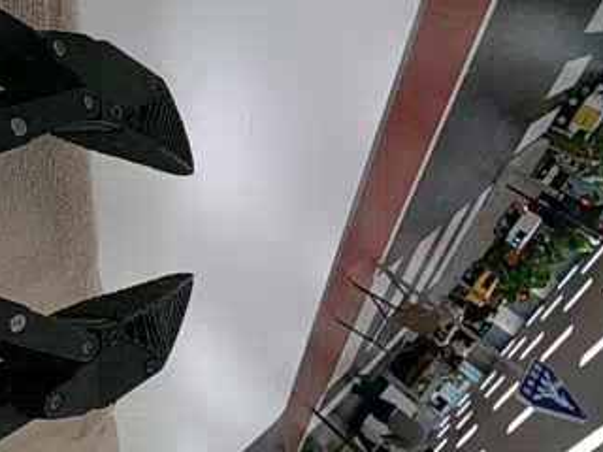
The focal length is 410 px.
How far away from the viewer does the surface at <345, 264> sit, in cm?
324.3 cm.
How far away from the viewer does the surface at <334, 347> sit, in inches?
176.0 in.
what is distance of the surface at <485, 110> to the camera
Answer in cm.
371.3 cm.
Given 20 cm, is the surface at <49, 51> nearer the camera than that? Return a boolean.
True
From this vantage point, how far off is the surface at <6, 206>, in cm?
22.8 cm.
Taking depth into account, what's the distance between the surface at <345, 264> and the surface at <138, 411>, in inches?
110.9 in.
